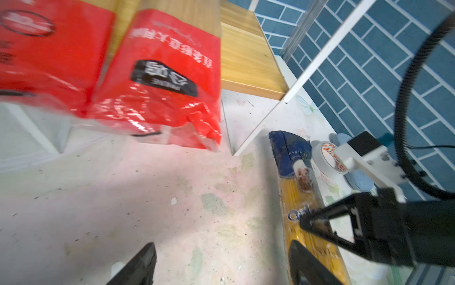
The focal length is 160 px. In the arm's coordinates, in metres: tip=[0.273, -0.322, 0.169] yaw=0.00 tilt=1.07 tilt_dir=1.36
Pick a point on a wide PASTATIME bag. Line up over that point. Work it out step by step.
Wide PASTATIME bag: at (155, 100)
Spot straight below the gripper: (180, 252)
Offset right in the picture ≈ -0.052 m
Offset up in the picture ≈ 0.068 m
Picture right, in the arm's axes = (cos(yaw), sin(yaw)) = (cos(0.00), sin(0.00)) = (1.000, 0.000)
Picture up, in the arm's axes = (-sin(yaw), cos(yaw)) = (0.000, 1.000)
Move = offset right × picture right + offset up × picture up = -0.052 × (1.000, 0.000) + 0.068 × (0.000, 1.000) = (-0.052, 0.068) m
Goal = tip + move = (0.273, -0.322) + (-0.052, 0.068) = (0.221, -0.254) m
Distance to move = √((-0.052)² + 0.068²) = 0.086 m
Lined up before the move (within 0.02 m)? 0.086 ≥ 0.02, so no
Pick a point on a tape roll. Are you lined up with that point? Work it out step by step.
Tape roll: at (327, 161)
Spot straight below the gripper: (180, 252)
Offset right in the picture ≈ 0.349 m
Offset up in the picture ≈ 0.192 m
Picture right, in the arm's axes = (cos(yaw), sin(yaw)) = (cos(0.00), sin(0.00)) = (1.000, 0.000)
Picture up, in the arm's axes = (-sin(yaw), cos(yaw)) = (0.000, 1.000)
Move = offset right × picture right + offset up × picture up = 0.349 × (1.000, 0.000) + 0.192 × (0.000, 1.000) = (0.349, 0.192) m
Goal = tip + move = (0.273, -0.322) + (0.349, 0.192) = (0.622, -0.130) m
Distance to move = √(0.349² + 0.192²) = 0.398 m
Lined up (within 0.02 m)? 0.398 ≥ 0.02, so no
